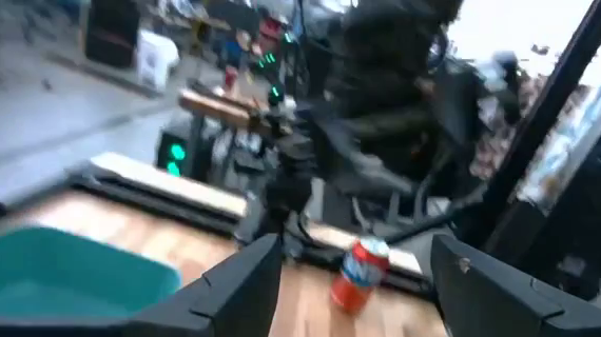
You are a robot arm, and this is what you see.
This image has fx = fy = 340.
Question: To move the teal tray seen at <63, 277> toward the middle of the image, do I slide it right or left?
Answer: right

Question: Would the teal tray seen at <63, 277> mostly fit inside a crop of the image's right half?
Answer: no

